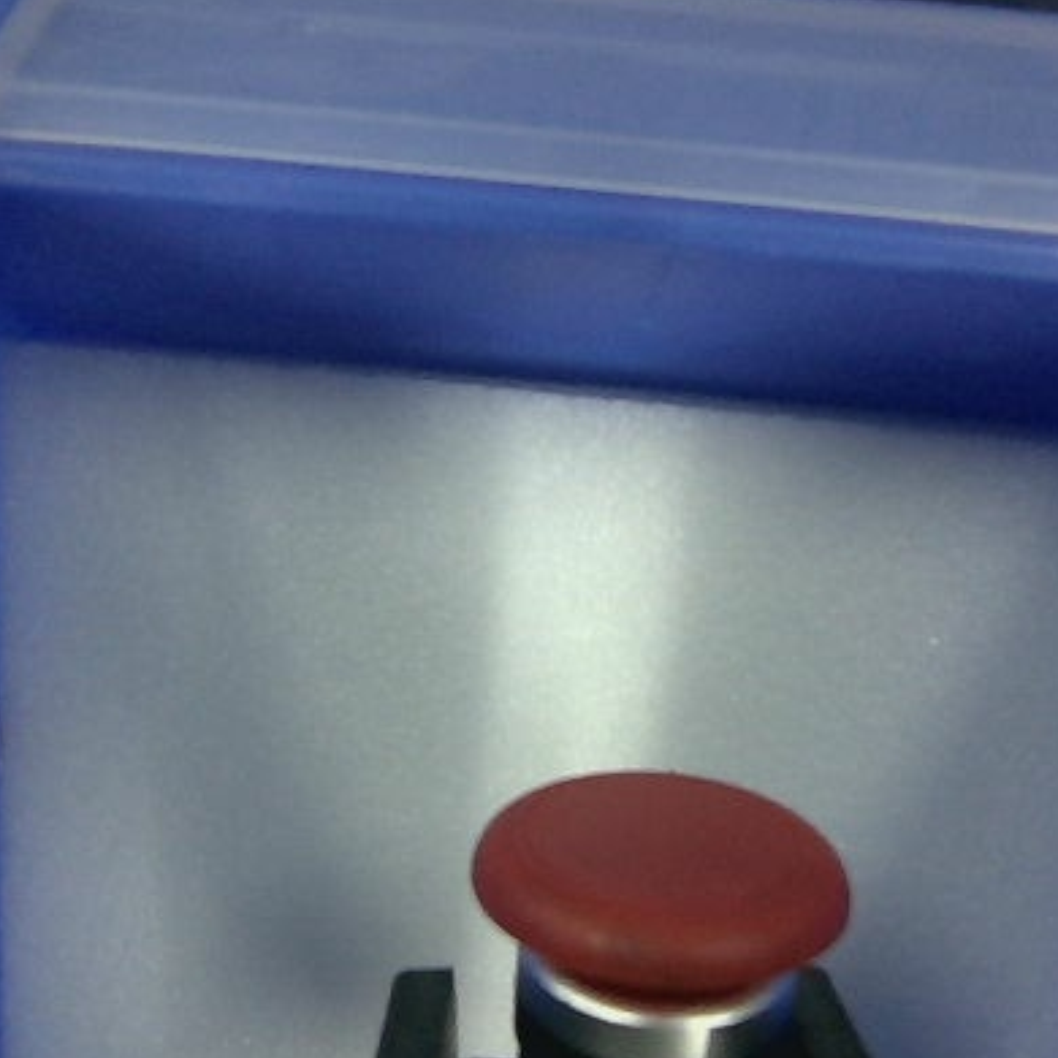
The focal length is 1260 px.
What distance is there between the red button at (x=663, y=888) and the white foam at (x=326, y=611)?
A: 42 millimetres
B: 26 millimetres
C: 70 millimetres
C
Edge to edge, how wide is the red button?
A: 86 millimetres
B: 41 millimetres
B
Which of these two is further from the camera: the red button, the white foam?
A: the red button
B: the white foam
B
